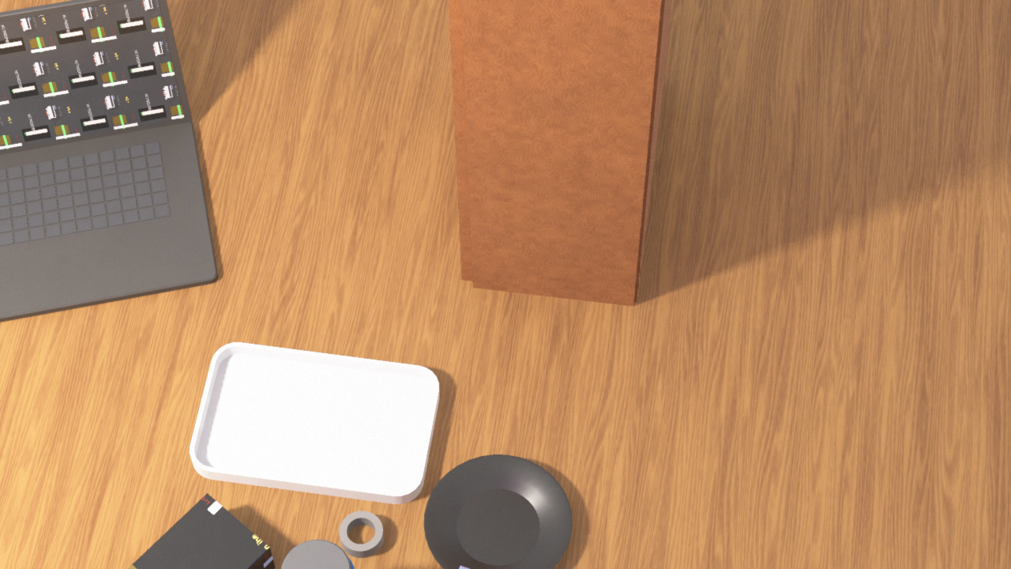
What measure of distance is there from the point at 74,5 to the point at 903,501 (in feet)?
3.661

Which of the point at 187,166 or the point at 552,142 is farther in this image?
the point at 187,166

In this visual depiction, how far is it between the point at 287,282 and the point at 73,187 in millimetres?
299

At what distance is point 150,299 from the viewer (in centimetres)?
251.4

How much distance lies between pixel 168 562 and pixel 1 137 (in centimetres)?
62.7

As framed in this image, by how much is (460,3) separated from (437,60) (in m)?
0.630

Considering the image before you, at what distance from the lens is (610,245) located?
7.857 feet

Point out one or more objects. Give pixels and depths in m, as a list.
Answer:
- plate (497, 516): 2.362 m
- tray (316, 423): 2.424 m

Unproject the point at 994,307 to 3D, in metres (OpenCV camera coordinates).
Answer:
(0.582, 0.027, 2.501)

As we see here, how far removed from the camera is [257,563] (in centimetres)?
228.4

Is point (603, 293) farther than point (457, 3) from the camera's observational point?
Yes

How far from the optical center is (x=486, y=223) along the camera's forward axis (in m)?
2.391

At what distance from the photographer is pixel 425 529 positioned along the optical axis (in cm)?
233.8

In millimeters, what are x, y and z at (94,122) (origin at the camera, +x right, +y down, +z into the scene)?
(-509, -201, 2599)

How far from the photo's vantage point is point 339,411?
243.2 cm

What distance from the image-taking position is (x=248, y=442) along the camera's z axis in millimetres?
2412

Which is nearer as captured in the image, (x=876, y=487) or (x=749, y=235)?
(x=876, y=487)

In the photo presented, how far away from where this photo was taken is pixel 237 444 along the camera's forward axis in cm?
241.1
